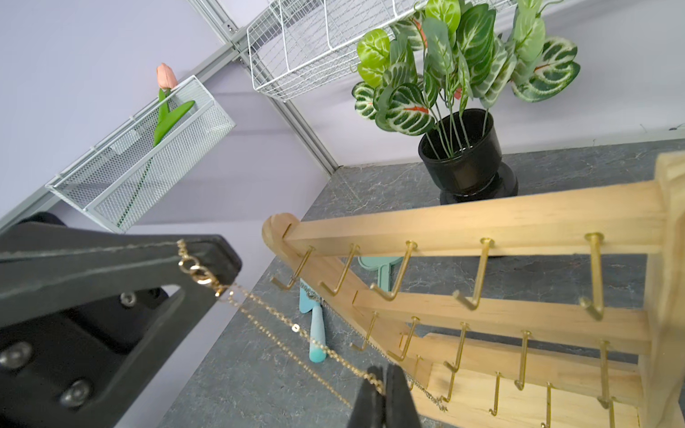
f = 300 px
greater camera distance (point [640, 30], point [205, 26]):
point [205, 26]
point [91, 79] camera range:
60.6 cm
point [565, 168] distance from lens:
43.0 cm
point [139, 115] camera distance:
63.2 cm
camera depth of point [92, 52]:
60.6 cm
